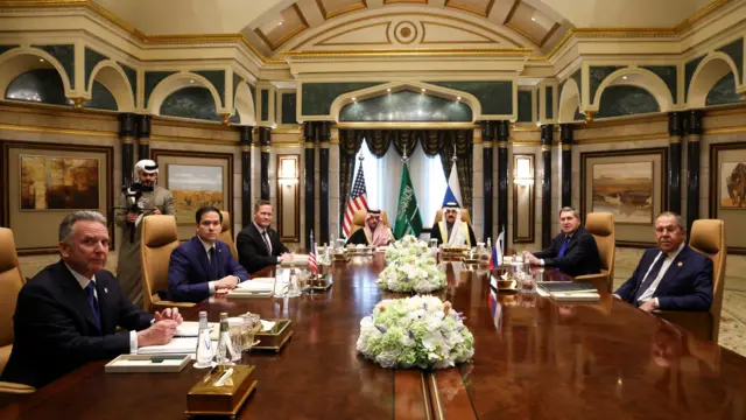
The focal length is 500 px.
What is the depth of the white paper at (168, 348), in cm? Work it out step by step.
Edge pixels: (137, 348), (196, 349)
Physical span ~ 21.2 cm
Span in the image = sqrt((196 - 137)**2 + (349 - 348)**2) = 59 px
Distance from the camera = focal length * physical span / span in the image = 500 * 21.2 / 59 = 179.7 cm
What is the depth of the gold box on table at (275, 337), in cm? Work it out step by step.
Edge pixels: (255, 335), (292, 335)
Physical span ~ 13.3 cm
Span in the image = 292 - 255 = 37 px
Distance from the camera = focal length * physical span / span in the image = 500 * 13.3 / 37 = 179.7 cm
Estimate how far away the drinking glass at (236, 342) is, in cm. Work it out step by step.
Edge pixels: (235, 317), (235, 361)
Physical span ~ 15.1 cm
Span in the image = 361 - 317 = 44 px
Distance from the camera = focal length * physical span / span in the image = 500 * 15.1 / 44 = 171.6 cm
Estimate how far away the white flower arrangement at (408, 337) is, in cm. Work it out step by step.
Edge pixels: (356, 341), (474, 340)
Physical span ~ 38.6 cm
Span in the image = sqrt((474 - 356)**2 + (341 - 340)**2) = 118 px
Distance from the camera = focal length * physical span / span in the image = 500 * 38.6 / 118 = 163.6 cm
